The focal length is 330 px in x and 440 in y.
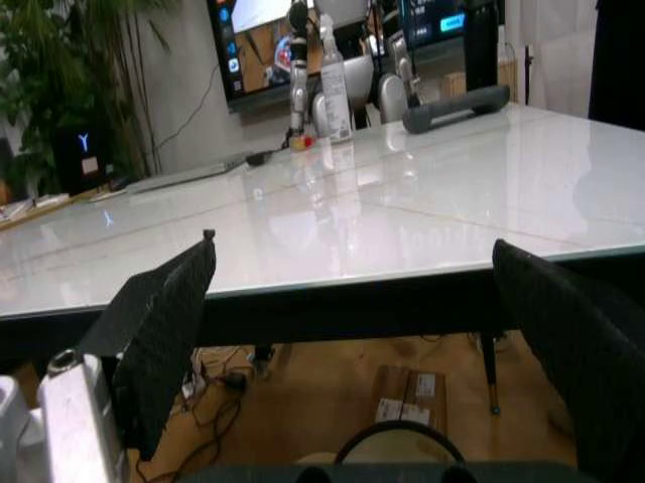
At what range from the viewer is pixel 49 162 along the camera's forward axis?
2400 mm

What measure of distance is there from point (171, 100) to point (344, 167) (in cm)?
269.0

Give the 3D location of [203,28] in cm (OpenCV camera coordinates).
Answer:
(-89.1, -126.5, 252.3)

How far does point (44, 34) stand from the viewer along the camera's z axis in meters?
2.145

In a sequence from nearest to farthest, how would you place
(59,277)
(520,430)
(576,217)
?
(576,217) → (59,277) → (520,430)

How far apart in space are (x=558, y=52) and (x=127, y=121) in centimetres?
289.7

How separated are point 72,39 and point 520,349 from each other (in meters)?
3.237

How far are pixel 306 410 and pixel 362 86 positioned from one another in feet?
3.023

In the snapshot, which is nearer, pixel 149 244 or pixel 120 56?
pixel 149 244

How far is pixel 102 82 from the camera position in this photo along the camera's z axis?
249.3 centimetres

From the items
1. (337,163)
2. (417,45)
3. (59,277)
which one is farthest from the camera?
(417,45)

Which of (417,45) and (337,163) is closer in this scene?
(337,163)

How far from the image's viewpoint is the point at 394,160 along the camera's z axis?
0.475 m

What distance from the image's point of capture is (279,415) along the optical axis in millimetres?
1292

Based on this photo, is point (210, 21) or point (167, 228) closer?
point (167, 228)

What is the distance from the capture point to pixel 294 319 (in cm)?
23.7

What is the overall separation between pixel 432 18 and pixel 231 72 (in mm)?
1481

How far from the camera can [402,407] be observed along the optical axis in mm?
929

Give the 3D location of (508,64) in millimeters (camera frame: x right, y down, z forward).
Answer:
(1124, -800, 1902)

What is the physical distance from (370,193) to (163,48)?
281.8 cm

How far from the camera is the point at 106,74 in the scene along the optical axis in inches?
98.20

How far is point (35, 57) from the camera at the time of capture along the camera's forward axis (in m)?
2.233

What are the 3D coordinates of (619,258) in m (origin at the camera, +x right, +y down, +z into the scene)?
(0.153, 0.005, 0.164)
